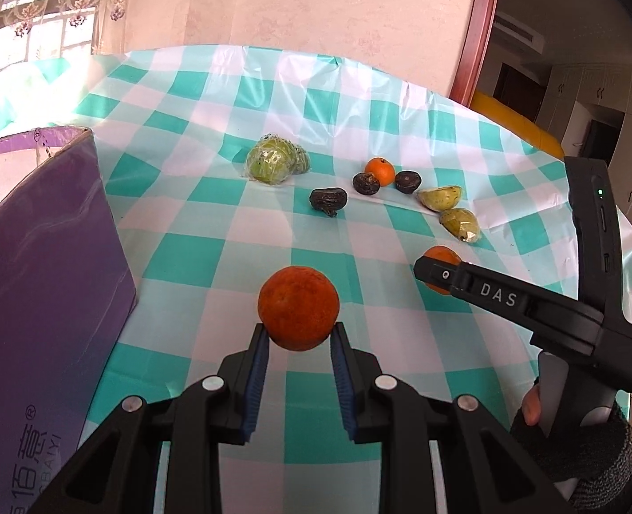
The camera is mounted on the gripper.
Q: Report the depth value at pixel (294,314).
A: About 11.2 centimetres
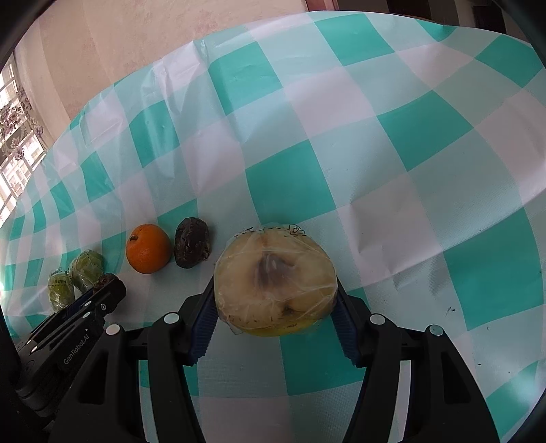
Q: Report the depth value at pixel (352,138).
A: About 13.7 centimetres
